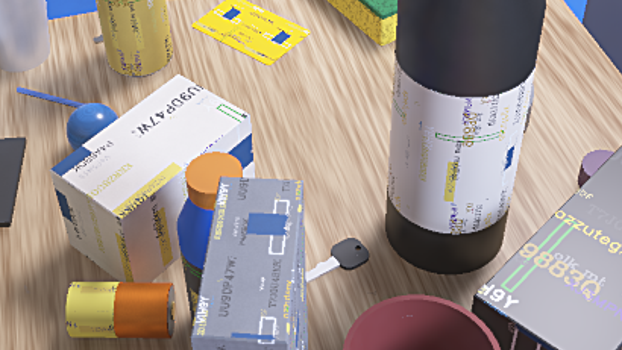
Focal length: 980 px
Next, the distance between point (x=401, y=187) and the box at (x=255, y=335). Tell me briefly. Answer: About 23.6 cm, straight-line.
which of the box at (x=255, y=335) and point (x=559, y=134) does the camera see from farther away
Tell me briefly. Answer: My answer is point (x=559, y=134).
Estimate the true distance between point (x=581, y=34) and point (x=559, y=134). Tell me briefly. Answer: Best guess: 11.8 cm.
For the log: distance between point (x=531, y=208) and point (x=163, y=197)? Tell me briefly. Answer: About 24.6 cm, straight-line.
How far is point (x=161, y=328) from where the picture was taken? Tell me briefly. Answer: Looks like 57.9 cm.
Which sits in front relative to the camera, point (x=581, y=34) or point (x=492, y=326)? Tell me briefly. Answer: That's point (x=492, y=326).
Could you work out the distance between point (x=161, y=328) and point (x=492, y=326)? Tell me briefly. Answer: It's about 18.7 cm.
